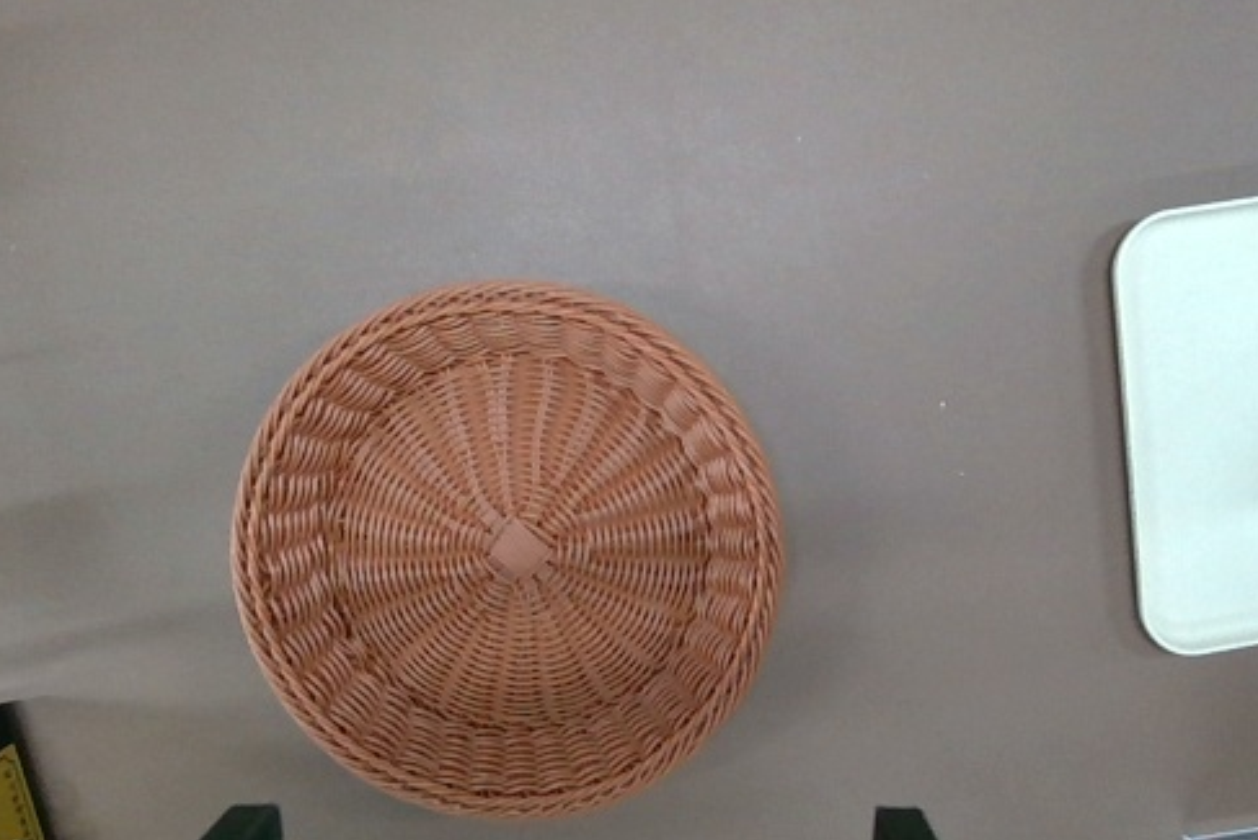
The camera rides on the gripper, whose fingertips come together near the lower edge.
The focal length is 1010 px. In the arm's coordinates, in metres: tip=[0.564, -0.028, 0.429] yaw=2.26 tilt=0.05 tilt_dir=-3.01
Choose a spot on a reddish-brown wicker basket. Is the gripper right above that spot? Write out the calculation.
Reddish-brown wicker basket: pixel (507, 513)
Spot straight below the gripper: (615, 505)
Gap right in the picture: about -0.062 m
Gap up in the picture: about -0.003 m
Picture right, in the arm's axes = (cos(yaw), sin(yaw)) = (cos(2.26), sin(2.26)) = (-0.636, 0.772)
Picture up, in the arm's axes = (-sin(yaw), cos(yaw)) = (-0.772, -0.636)
Move = gap right * picture right + gap up * picture up = -0.062 * (-0.636, 0.772) + (-0.003) * (-0.772, -0.636) = (0.042, -0.046) m
New position = tip + move = (0.564, -0.028) + (0.042, -0.046) = (0.606, -0.074) m
Length of the move = sqrt(0.042^2 + (-0.046)^2) = 0.062 m
Lined up (within 0.02 m)? 0.062 >= 0.02, so no
